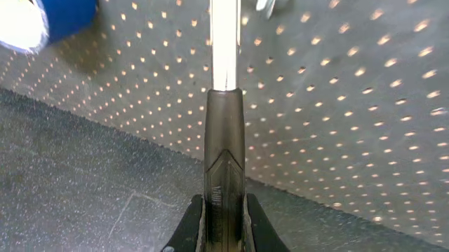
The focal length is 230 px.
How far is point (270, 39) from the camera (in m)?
0.164
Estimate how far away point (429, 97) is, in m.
0.157
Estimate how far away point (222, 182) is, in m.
0.083
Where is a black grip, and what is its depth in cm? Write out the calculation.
Position in the image: (225, 129)
Opposite edges: (204, 170), (243, 170)
Apparent size = 243 − 204 = 39 px
Real size ≈ 1.4 cm
Depth = focal length × real size ÷ apparent size = 230 × 1.4 ÷ 39 = 8.3 cm
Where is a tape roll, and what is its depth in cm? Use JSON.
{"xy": [43, 29], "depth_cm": 16.2}
